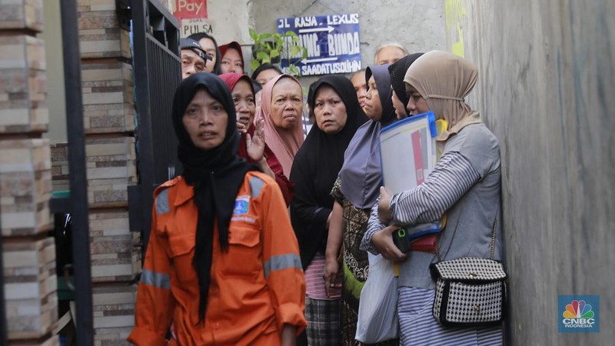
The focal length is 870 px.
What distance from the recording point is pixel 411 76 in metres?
3.98

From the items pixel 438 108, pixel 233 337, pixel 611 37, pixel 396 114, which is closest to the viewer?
pixel 611 37

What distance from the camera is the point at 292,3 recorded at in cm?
1084

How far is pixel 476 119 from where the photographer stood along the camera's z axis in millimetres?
3895

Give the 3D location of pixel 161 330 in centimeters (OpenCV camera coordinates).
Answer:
(-54, 59, 325)

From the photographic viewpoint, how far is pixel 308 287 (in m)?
5.27

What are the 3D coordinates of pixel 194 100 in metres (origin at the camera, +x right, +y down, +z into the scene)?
(-0.43, -0.28, 3.36)

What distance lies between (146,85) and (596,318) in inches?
72.0

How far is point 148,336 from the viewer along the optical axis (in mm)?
3195

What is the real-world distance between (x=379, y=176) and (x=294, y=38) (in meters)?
6.02

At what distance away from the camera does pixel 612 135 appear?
233cm

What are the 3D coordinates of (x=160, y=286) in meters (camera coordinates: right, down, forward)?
(-0.55, 0.42, 3.25)

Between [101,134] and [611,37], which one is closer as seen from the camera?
[611,37]

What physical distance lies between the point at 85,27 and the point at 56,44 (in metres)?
0.36

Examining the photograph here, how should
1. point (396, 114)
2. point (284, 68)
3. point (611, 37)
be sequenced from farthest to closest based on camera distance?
point (284, 68) → point (396, 114) → point (611, 37)

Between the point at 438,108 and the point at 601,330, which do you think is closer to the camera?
the point at 601,330

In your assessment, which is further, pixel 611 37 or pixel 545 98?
pixel 545 98

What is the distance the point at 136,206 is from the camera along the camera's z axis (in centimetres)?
335

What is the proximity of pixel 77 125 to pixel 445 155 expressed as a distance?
1.75m

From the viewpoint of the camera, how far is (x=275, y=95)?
5.92m

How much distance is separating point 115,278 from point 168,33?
1.45 meters

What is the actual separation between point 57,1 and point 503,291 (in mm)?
2252

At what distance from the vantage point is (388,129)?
4.15 meters
